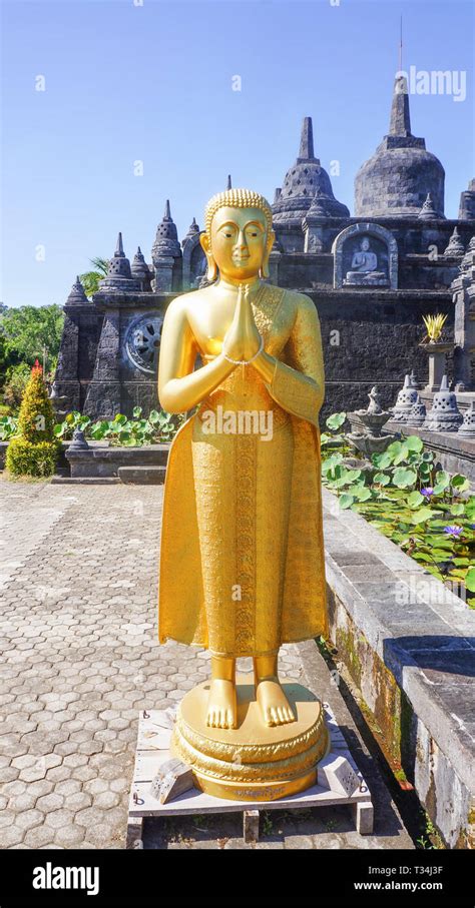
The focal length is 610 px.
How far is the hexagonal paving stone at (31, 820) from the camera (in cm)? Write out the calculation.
Opposite edges: (16, 824), (43, 814)
Real size ≈ 11.6 cm
Apparent size = √((43 - 16)² + (824 - 814)²) = 29 px
Depth = focal length · real size / apparent size = 610 · 11.6 / 29 = 244.0 cm
